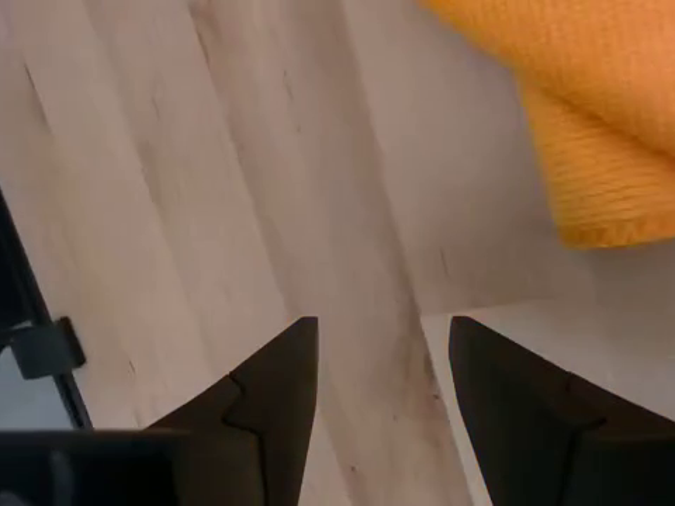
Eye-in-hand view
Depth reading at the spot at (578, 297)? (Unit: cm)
Its depth is about 11 cm.
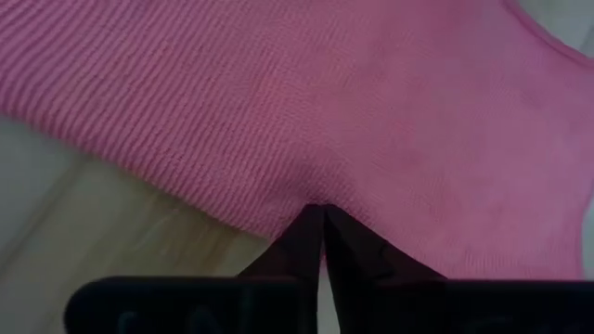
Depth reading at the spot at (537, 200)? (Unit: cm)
Its depth is about 15 cm.
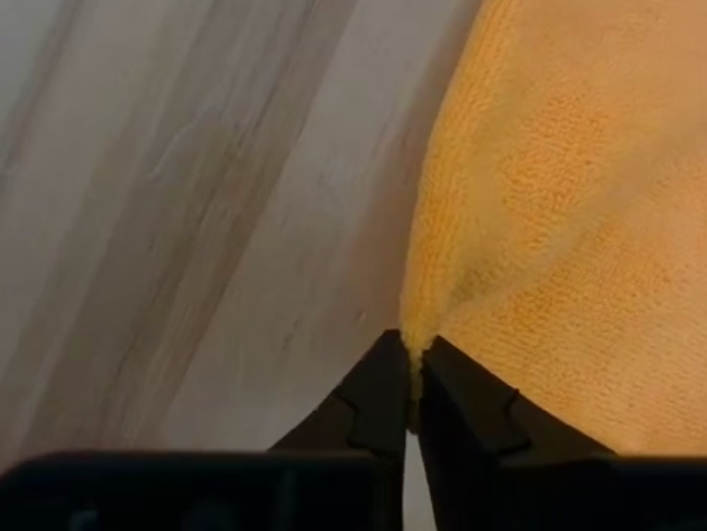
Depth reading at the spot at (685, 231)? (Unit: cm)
Its depth is about 12 cm.
